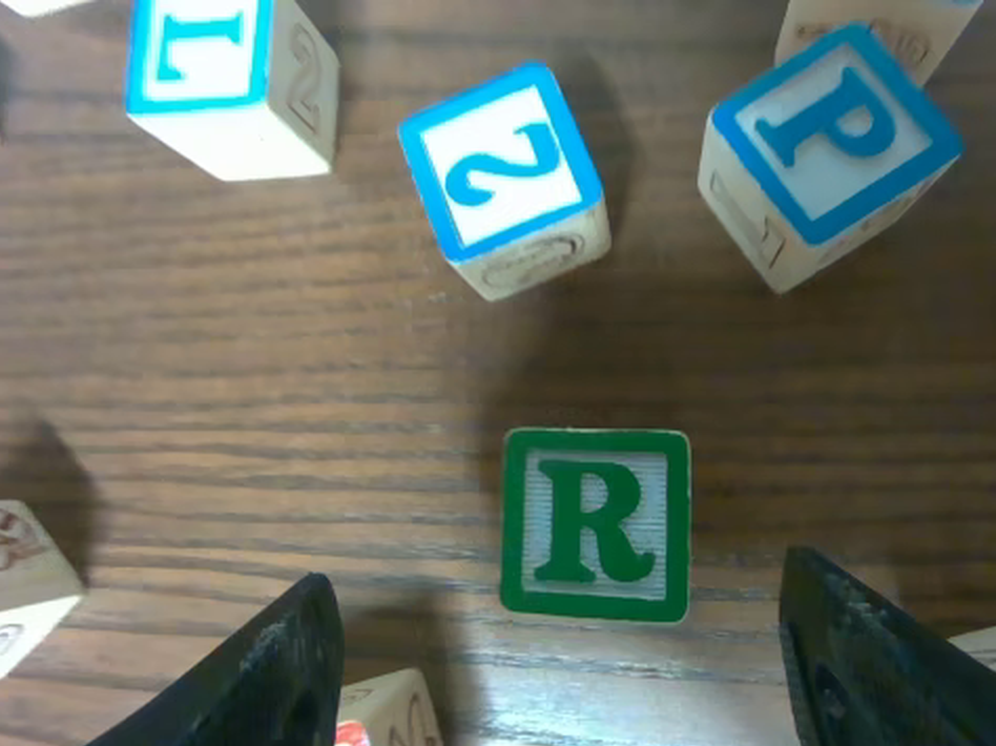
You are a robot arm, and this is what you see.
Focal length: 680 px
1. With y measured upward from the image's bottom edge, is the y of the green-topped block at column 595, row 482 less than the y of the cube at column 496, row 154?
yes
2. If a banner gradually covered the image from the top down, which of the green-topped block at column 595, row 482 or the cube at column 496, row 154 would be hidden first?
the cube
